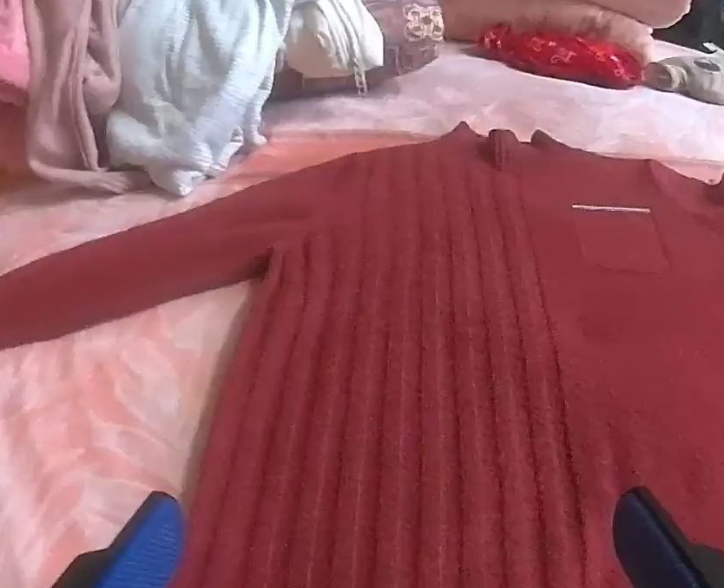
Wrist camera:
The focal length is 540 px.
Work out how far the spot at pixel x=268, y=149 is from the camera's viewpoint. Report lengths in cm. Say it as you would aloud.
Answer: sixty-five centimetres
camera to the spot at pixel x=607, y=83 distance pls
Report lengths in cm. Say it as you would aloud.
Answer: eighty centimetres
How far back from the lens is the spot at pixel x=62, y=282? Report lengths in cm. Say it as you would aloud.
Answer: forty-six centimetres
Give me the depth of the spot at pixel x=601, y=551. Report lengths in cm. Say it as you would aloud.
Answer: twenty-five centimetres
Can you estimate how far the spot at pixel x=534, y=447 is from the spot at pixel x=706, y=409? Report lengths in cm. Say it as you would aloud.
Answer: thirteen centimetres
